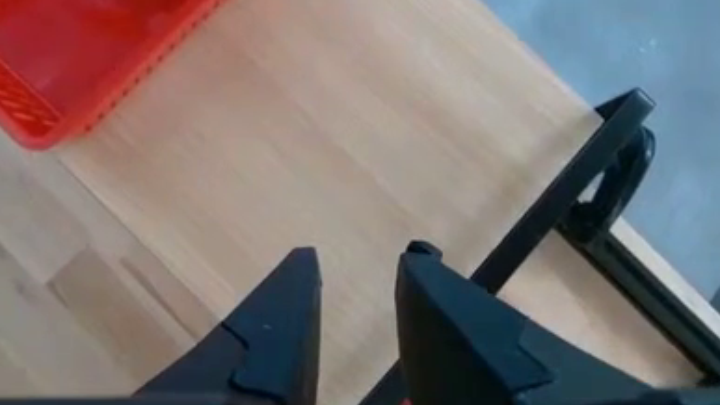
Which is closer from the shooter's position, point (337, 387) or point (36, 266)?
point (337, 387)

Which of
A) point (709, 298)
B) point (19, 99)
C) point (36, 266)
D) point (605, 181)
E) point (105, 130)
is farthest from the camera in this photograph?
point (709, 298)

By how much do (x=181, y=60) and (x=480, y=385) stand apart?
0.756 ft

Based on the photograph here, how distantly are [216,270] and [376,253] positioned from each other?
0.071 metres

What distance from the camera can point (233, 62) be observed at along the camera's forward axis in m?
0.269

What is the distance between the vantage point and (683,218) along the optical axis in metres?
1.566

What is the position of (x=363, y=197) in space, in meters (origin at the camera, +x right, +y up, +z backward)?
(0.001, 0.002, -0.276)

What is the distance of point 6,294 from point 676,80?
1.655m

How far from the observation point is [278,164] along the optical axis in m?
0.268

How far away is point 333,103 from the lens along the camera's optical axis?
0.278 m

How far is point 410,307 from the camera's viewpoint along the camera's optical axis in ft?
0.319

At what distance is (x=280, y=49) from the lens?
27.5cm

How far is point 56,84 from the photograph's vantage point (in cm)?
25.2

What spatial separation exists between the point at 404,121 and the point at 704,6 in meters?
1.703

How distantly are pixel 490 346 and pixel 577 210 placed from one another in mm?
397

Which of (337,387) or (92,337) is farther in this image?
(92,337)

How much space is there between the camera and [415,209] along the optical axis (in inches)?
11.03

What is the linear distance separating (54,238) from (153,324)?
8.6 centimetres

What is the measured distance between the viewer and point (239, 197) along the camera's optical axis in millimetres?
263

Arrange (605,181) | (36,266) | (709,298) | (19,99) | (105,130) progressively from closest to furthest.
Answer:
1. (19,99)
2. (105,130)
3. (36,266)
4. (605,181)
5. (709,298)

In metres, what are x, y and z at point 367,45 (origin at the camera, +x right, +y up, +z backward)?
(0.003, 0.075, -0.285)

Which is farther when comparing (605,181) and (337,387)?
(605,181)

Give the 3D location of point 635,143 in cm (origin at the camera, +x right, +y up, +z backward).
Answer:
(18.6, 4.1, -42.7)
